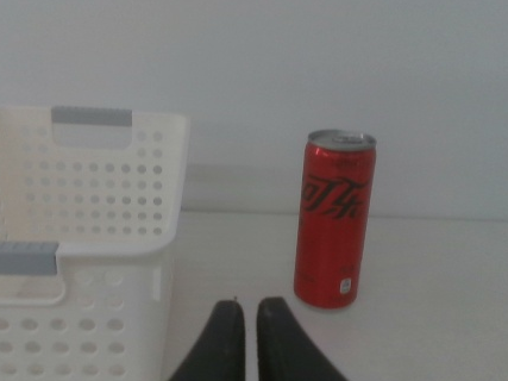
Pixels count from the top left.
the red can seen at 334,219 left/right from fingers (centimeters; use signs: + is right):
7.3
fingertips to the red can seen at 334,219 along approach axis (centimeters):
28.7
